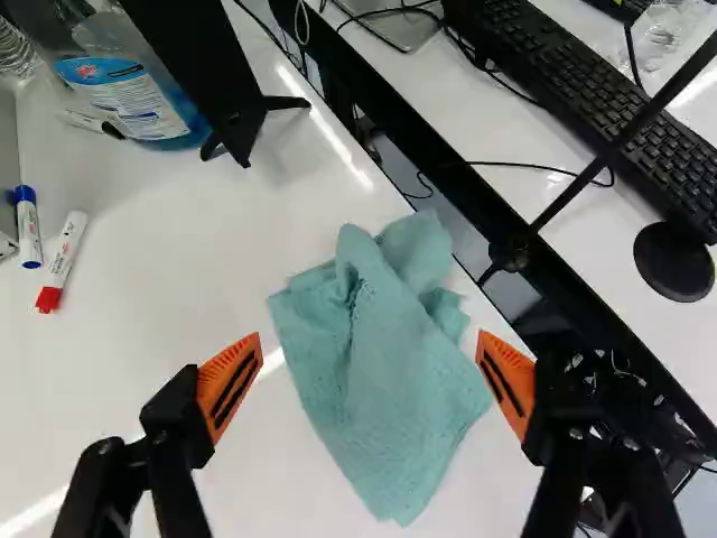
Prompt: What's the camera depth reading for the spot at 82,293?
Response: The depth is 11.7 inches.

Prompt: Could you tell me how far apart the spot at 313,313 and the spot at 355,98 really are?
Response: About 13.0 inches, straight-line.

Prompt: distance from camera to the spot at 601,21?
Response: I'd say 14.6 inches.

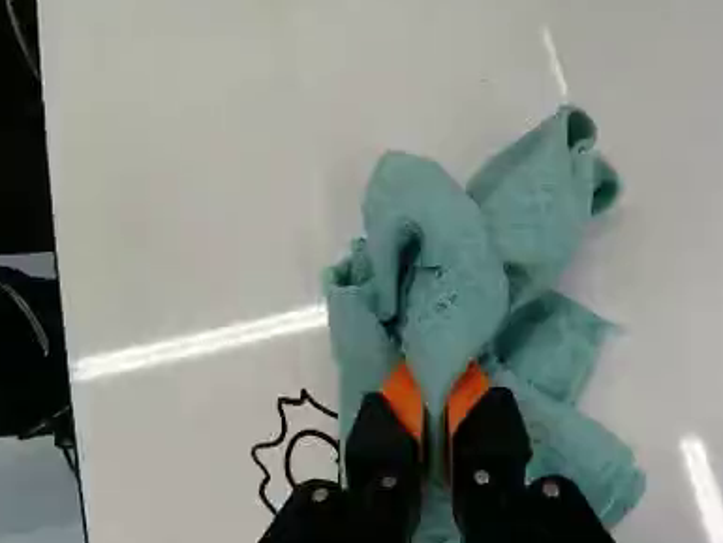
Prompt: What's the camera depth reading for the spot at 346,211?
Response: The depth is 9.9 inches.

Prompt: Could you tell me how far apart the spot at 282,305 and the spot at 237,511 really are?
Response: About 4.1 inches, straight-line.

Prompt: distance from camera to the spot at 282,305?
Response: I'd say 9.7 inches.

